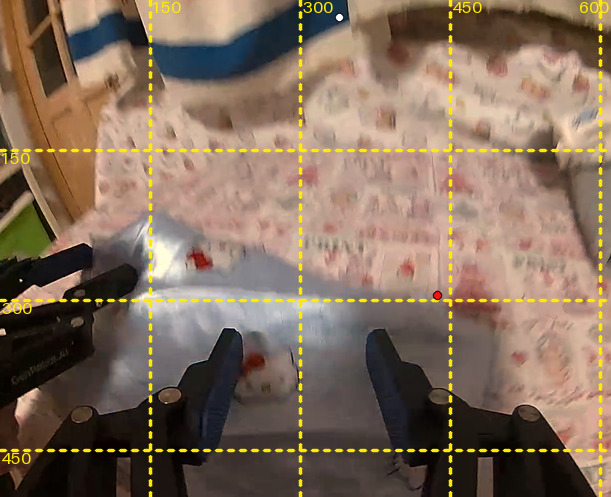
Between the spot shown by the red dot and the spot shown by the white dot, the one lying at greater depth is the spot shown by the white dot.
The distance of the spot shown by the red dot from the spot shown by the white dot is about 34 cm.
